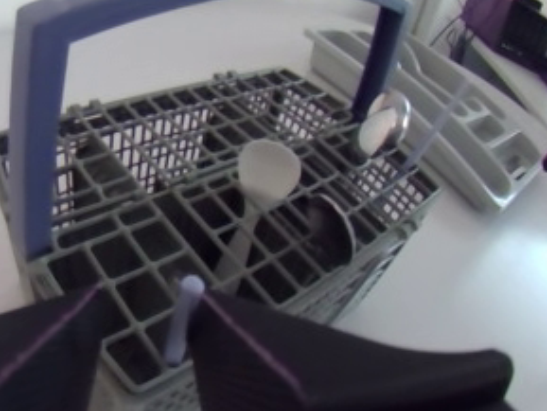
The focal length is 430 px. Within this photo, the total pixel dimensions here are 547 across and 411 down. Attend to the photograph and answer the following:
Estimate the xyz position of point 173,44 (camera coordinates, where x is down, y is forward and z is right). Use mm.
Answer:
(-227, 562, -132)

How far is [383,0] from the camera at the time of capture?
193 mm

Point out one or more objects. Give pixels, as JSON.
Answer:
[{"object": "thin pale-blue utensil handle", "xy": [184, 321]}]

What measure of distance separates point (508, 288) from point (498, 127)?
309mm

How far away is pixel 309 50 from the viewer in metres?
0.678

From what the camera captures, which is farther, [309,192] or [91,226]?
[309,192]

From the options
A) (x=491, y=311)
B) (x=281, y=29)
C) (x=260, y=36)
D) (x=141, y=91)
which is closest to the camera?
(x=491, y=311)

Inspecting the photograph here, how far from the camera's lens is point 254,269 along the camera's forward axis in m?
0.163

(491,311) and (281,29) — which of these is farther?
(281,29)

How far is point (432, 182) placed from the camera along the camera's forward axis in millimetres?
253

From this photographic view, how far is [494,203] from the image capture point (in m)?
0.444

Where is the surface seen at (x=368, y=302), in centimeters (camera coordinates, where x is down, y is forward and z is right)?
(7.5, 33.2, 7.8)

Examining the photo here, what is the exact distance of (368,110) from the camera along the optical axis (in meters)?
0.267

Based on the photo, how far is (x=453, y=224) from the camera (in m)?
0.444

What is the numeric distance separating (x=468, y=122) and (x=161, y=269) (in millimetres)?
529

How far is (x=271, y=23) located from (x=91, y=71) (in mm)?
384

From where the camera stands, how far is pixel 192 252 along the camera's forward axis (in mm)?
158

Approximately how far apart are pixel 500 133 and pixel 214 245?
0.598 meters
